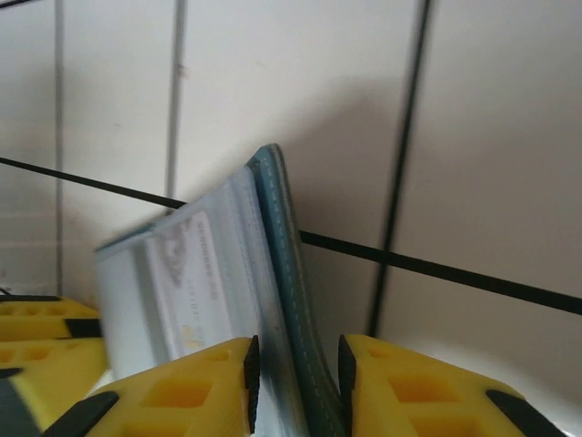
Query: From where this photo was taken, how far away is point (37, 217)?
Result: ~0.233 meters
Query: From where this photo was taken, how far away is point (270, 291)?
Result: ~0.099 meters
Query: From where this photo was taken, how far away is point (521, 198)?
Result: ~0.089 meters
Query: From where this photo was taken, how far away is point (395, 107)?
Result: ~0.104 meters
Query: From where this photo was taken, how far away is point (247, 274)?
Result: ~0.106 meters
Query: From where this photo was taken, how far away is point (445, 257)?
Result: ~0.100 meters
